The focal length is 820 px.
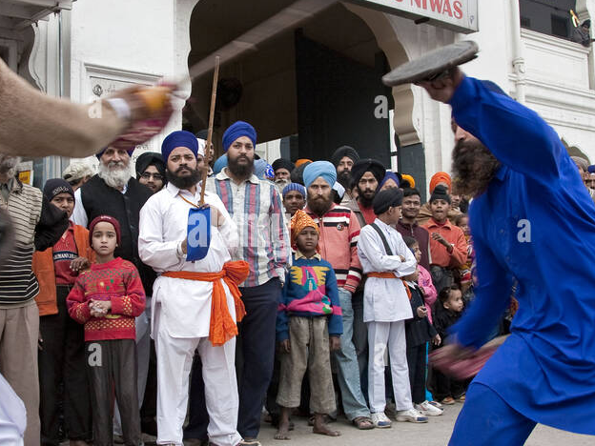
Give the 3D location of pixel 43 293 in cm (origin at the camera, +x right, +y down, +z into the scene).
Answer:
(-170, 47, 537)

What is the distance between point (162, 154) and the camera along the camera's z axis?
21.4 feet

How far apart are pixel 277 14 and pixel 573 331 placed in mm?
12347

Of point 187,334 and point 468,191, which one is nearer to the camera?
point 468,191

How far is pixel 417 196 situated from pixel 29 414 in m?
4.18

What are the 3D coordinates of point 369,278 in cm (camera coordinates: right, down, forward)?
(59, 47, 686)

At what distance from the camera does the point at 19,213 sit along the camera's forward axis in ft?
16.5

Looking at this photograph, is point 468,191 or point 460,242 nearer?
point 468,191

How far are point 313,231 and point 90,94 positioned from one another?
11.3ft

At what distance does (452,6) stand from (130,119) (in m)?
11.1

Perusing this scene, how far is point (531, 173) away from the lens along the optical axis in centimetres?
315

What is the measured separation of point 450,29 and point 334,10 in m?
2.20

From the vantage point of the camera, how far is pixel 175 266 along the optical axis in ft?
18.2

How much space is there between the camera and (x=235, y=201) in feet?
20.5

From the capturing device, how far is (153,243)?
17.9ft

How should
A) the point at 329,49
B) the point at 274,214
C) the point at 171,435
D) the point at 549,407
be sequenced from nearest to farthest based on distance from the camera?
the point at 549,407 → the point at 171,435 → the point at 274,214 → the point at 329,49

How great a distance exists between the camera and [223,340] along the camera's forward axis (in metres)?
5.50

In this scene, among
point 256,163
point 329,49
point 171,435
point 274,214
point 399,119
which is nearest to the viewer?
point 171,435

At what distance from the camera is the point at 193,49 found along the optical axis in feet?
54.3

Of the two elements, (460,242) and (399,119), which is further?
(399,119)

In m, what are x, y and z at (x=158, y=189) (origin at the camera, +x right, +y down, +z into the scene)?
(-1.15, -0.28, 6.77)

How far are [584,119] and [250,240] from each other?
37.2 ft

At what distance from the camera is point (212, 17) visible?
49.2 feet
